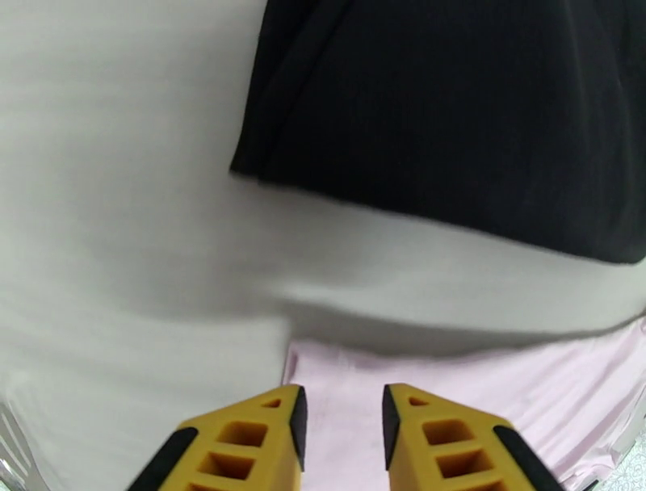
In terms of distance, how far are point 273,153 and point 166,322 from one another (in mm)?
66

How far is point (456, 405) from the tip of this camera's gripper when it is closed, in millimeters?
34

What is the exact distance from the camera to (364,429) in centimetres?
13.3

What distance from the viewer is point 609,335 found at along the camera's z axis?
0.588ft

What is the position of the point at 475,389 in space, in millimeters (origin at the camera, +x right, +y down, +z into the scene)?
(69, 76, 145)

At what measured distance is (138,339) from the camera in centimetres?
10.0

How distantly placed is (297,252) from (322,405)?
6.6 centimetres

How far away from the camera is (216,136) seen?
9.3 centimetres

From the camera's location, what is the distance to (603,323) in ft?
0.562

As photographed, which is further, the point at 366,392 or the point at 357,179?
the point at 366,392

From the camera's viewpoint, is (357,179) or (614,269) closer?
(357,179)

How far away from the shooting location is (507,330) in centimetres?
14.0

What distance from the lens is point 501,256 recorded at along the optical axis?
0.128 meters

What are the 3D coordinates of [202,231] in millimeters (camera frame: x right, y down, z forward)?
(-41, -2, 98)

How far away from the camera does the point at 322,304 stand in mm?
113

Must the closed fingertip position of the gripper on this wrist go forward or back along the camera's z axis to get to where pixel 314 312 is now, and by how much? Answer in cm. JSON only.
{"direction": "forward", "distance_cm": 2.3}

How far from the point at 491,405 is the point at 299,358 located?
0.380 feet

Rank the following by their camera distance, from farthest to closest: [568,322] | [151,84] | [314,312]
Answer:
[568,322]
[314,312]
[151,84]

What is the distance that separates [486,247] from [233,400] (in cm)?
11.5

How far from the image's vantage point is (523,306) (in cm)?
13.9

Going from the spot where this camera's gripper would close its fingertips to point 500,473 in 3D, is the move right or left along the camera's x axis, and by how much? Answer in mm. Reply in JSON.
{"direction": "right", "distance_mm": 28}

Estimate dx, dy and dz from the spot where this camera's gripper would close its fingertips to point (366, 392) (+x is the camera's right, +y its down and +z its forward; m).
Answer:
(0.010, 0.015, 0.037)

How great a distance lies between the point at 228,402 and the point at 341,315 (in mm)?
57

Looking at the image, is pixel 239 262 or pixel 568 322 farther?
pixel 568 322

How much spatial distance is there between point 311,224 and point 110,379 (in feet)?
0.332

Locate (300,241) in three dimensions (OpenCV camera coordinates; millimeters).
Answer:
(-11, 1, 106)

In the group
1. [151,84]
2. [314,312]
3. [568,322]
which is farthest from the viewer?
[568,322]
